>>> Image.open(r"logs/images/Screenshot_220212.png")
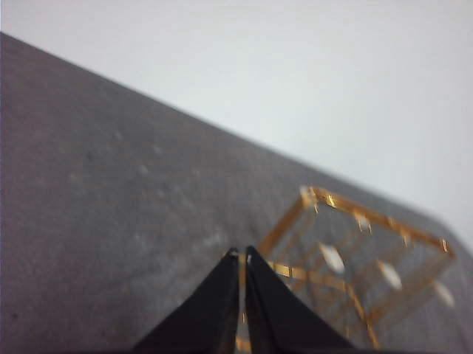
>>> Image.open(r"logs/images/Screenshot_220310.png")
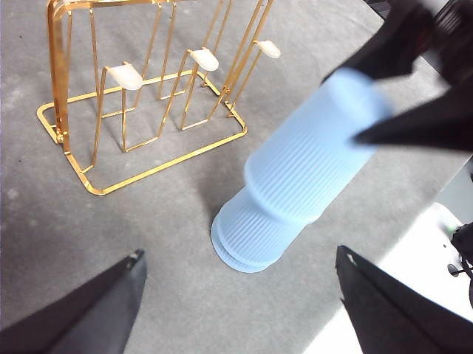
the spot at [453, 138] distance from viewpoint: 18cm
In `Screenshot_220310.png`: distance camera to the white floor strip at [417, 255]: 48cm
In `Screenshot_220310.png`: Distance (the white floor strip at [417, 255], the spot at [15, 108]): 55cm
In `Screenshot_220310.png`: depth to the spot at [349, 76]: 24cm
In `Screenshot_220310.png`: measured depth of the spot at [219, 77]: 53cm
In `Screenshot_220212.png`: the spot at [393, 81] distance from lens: 78cm
